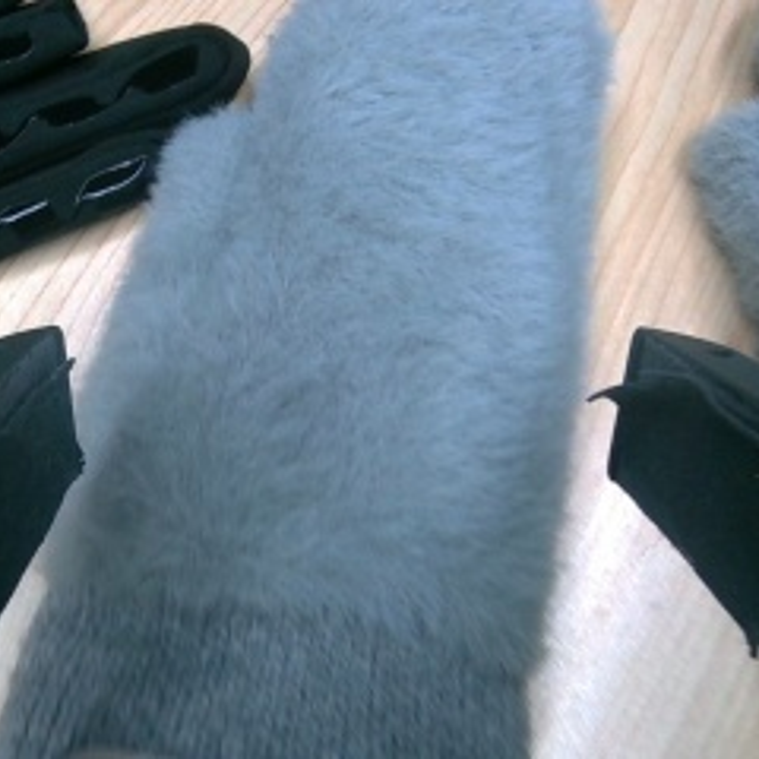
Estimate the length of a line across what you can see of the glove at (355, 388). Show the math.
Actual size ≈ 10.1 cm
Edges: (95, 350), (570, 420)
Apparent size = √((570 − 95)² + (420 − 350)²) = 480 px
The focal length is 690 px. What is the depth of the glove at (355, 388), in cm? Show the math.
Distance from the camera = focal length × actual size ÷ apparent size = 690 × 10.1 ÷ 480 = 14.5 cm
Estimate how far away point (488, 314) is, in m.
0.148
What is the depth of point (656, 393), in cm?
9.0
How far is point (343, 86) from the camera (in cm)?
16.7
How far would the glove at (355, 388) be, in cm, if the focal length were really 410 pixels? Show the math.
Distance from the camera = focal length × actual size ÷ apparent size = 410 × 10.1 ÷ 480 = 8.6 cm
